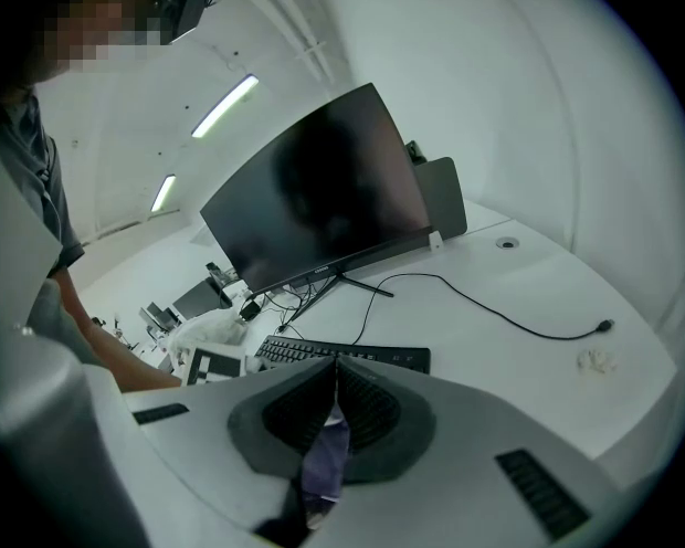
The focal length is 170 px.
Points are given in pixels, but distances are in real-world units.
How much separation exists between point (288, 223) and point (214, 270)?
368.3cm

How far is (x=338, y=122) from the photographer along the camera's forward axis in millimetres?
281

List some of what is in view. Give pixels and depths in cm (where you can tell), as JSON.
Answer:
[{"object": "dark monitor", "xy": [318, 199], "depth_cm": 37.2}, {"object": "cable", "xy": [482, 305]}]

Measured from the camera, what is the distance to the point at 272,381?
0.069 metres

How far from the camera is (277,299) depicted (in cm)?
71.5

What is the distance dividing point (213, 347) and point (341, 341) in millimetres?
266

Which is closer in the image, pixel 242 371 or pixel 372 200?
pixel 242 371

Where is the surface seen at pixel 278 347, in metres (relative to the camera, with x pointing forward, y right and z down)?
(0.406, -0.168, 0.195)

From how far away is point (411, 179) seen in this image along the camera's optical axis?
32.0 centimetres

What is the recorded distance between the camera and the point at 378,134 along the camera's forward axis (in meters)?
0.283

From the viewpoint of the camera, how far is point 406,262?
0.510m

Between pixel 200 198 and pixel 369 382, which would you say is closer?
pixel 369 382

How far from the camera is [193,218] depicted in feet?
10.216

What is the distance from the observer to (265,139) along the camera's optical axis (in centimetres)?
225.9

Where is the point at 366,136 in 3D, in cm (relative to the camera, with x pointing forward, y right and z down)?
(28.9, 5.1, -28.7)

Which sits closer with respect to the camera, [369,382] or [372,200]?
[369,382]

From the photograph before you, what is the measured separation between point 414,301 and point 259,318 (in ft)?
1.981

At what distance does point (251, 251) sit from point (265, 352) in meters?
0.305
